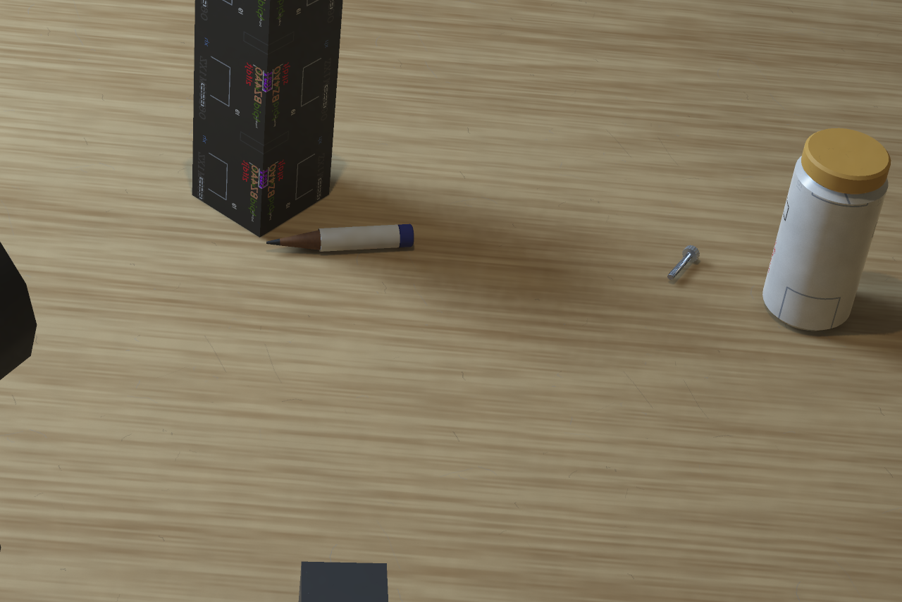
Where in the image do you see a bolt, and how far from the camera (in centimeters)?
(688, 256), 142.2 centimeters

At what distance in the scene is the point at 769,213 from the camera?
148.5cm

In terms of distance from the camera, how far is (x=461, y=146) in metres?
1.512

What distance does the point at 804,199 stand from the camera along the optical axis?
131.9 centimetres

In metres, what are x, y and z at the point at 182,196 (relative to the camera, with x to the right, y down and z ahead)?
(-0.196, -0.076, 1.432)

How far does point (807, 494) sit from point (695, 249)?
0.774 feet

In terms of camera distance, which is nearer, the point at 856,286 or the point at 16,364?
the point at 16,364

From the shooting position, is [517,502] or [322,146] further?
[322,146]

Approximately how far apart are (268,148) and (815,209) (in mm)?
375

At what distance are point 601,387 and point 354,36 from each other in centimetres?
44.4

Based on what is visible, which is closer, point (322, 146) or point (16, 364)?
point (16, 364)

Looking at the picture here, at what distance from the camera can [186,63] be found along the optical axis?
1.562 metres

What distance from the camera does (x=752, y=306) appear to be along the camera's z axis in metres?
1.399

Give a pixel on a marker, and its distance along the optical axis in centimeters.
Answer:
(351,238), 139.2 centimeters

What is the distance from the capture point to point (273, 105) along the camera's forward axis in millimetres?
1337

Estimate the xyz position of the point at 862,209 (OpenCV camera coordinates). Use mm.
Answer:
(274, -61, 1310)

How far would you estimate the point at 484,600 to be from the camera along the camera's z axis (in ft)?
3.820

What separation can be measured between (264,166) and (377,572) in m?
0.365

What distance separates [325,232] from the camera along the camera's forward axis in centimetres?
138.9
